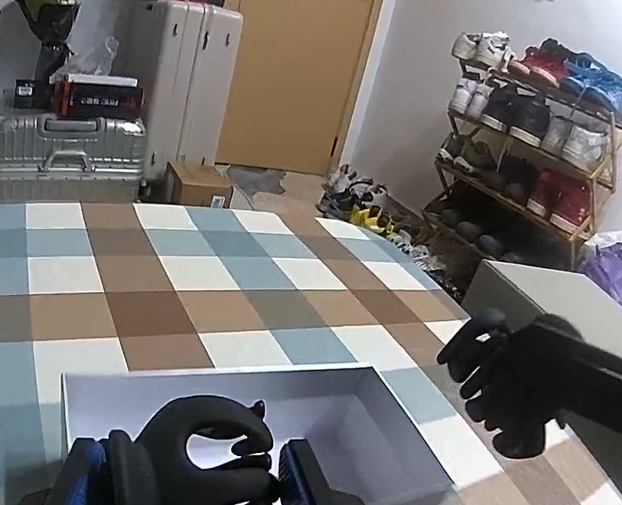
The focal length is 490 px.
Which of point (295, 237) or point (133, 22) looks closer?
point (295, 237)

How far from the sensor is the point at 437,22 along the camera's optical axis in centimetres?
211.9

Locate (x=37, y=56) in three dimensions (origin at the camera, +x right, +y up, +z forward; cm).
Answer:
(-100.7, 82.5, 158.8)

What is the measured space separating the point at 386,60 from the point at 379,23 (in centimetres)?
20.5

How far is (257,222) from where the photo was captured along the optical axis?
61.1 centimetres

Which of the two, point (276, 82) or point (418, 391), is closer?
point (418, 391)

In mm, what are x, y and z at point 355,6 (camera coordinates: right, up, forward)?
(292, 1259, 2274)

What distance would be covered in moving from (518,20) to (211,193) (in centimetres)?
146.9

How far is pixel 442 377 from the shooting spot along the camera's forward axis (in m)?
0.424

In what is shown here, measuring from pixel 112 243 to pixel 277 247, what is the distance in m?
0.188

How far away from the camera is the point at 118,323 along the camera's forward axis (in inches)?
13.57

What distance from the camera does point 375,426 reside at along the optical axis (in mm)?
278

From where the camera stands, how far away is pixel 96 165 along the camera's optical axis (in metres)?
1.331

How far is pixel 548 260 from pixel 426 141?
0.915 m

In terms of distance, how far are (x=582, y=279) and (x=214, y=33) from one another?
133.4 centimetres

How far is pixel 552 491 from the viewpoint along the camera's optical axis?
33.1 centimetres

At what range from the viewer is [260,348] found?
0.376 meters

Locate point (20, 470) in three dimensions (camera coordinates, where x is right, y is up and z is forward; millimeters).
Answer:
(-149, -113, 202)

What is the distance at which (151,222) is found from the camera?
0.524 metres

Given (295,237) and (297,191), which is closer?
(295,237)

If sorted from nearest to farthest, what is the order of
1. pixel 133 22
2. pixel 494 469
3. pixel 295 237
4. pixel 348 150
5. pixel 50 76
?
pixel 494 469 < pixel 295 237 < pixel 50 76 < pixel 133 22 < pixel 348 150

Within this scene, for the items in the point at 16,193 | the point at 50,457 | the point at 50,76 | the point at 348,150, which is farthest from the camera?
the point at 348,150

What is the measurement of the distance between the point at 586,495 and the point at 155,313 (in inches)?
16.05
